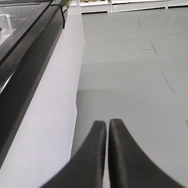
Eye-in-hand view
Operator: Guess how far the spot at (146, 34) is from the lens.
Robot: About 277.4 centimeters from the camera.
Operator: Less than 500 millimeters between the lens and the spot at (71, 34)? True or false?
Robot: False.
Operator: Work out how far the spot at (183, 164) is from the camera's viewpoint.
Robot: Roughly 121.5 centimeters.
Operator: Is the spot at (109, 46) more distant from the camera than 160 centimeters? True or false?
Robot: True.
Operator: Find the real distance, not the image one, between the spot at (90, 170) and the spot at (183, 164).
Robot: Approximately 127.2 centimeters.
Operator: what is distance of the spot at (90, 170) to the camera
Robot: Roughly 7.5 centimeters from the viewpoint.
